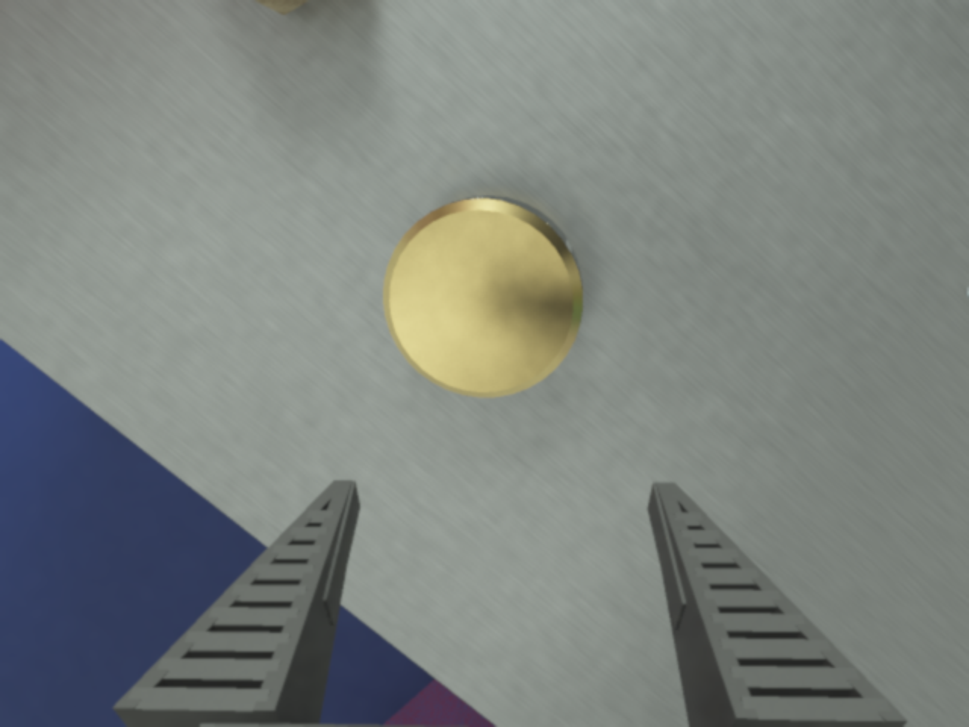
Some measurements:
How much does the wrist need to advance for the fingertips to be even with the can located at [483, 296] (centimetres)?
Around 13.0 cm forward.
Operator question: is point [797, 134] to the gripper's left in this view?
No
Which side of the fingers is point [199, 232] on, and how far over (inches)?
From here, 5.8 in to the left.
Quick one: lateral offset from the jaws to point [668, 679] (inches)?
Around 3.7 in to the right.
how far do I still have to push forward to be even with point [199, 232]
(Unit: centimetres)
Around 18.4 cm to go.
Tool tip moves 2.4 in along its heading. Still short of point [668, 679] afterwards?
Yes
